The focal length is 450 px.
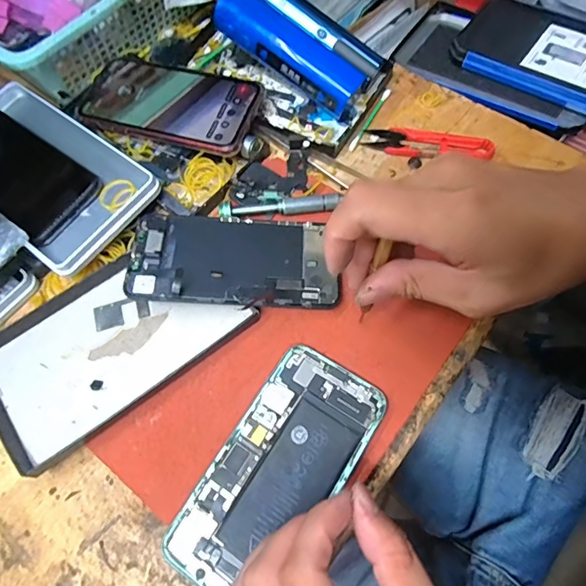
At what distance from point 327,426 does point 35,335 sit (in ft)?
0.69

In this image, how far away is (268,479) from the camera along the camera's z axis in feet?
0.90

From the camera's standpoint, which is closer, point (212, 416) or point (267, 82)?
point (212, 416)

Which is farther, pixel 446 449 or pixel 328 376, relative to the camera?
pixel 446 449

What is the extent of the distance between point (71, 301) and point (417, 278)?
0.792ft

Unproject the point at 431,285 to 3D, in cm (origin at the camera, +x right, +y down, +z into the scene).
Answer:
(7.1, -0.4, 23.2)

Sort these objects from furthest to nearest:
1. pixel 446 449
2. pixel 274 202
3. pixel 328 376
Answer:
pixel 446 449 → pixel 274 202 → pixel 328 376

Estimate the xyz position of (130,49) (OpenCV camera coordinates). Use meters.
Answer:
(-0.147, -0.220, 0.410)

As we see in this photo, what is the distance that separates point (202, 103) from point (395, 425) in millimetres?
290

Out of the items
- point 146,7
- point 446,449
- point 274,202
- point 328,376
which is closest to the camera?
point 328,376

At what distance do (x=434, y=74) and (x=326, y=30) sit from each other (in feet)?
0.36

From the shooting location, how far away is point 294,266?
322mm

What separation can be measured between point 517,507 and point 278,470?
26.4 cm

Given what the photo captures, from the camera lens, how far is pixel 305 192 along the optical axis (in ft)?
1.18

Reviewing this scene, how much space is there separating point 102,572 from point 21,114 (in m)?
0.36

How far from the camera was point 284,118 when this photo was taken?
1.290 ft

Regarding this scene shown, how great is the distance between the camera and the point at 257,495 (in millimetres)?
272

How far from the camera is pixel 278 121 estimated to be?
393 mm

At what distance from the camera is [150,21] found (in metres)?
0.41

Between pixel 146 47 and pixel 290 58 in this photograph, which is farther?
pixel 146 47

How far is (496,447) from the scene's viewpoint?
426mm

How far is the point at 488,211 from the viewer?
0.19 meters

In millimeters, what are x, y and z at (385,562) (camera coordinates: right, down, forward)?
(42, 122, 206)
